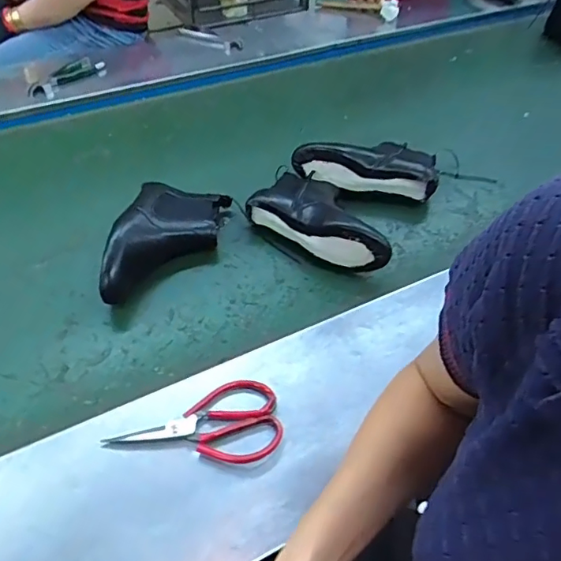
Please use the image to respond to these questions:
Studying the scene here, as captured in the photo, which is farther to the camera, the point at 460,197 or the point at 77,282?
the point at 460,197

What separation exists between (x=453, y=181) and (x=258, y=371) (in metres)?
0.57

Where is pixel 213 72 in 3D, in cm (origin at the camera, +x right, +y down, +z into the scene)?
(-16.4, -50.8, 125.8)

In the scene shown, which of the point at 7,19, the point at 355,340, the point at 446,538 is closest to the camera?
the point at 446,538

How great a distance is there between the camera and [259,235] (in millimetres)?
881

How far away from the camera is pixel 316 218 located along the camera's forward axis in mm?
824

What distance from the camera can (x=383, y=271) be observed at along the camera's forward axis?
81.1 cm

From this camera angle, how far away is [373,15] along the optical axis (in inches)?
57.50

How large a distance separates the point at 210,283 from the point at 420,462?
47.7 centimetres

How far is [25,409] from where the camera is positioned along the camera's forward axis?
0.66m

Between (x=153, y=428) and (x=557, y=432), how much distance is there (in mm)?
483

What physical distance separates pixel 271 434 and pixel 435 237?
46.4 cm

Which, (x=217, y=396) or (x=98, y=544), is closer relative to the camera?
(x=98, y=544)

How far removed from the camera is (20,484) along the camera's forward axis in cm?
56.5

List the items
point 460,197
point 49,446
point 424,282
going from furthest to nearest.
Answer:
1. point 460,197
2. point 424,282
3. point 49,446

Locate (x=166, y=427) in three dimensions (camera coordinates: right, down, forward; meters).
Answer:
(-0.134, 0.173, 0.613)

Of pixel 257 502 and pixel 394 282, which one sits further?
pixel 394 282

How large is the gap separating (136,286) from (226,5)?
5.213 ft

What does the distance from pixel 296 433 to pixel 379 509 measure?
240 millimetres

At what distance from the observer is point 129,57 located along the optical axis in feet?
4.34

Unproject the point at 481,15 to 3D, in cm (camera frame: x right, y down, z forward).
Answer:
(57.1, -75.3, 146.3)

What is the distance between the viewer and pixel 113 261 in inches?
29.57

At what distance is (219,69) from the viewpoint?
4.147ft
